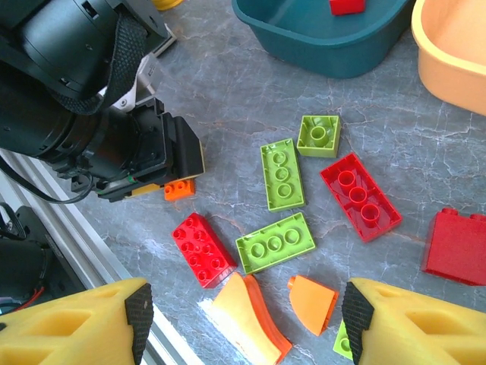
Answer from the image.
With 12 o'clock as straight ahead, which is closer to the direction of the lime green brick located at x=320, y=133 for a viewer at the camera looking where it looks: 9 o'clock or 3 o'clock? 3 o'clock.
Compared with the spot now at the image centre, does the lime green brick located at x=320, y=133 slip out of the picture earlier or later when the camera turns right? Later.
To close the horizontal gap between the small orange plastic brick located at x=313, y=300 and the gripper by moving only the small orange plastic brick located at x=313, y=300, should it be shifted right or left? Left.
